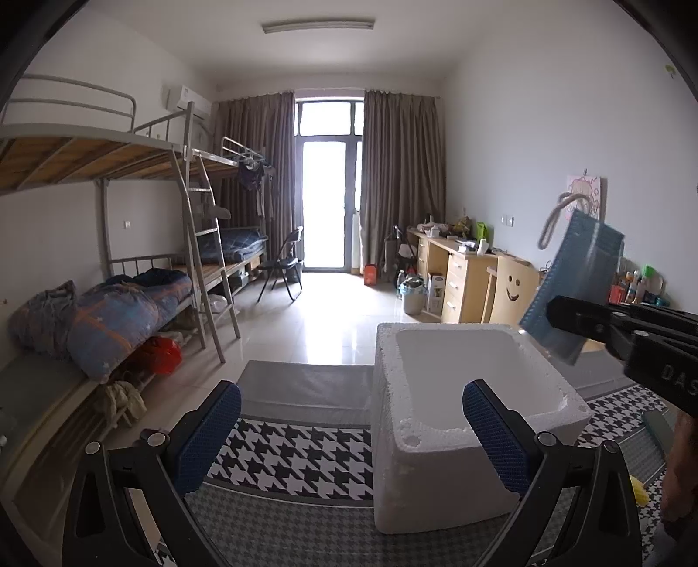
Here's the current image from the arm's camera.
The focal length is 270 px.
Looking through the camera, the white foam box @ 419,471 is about 0.151 m away.
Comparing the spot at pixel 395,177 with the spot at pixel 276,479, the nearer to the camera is the spot at pixel 276,479.
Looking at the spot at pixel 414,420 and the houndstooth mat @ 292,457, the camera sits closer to the spot at pixel 414,420.
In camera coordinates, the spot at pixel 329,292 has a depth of 3.121 m.
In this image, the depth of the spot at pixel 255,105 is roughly 2.862 m.
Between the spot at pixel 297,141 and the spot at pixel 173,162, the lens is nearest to the spot at pixel 173,162.
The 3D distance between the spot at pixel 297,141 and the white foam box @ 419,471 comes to 3.965 m.
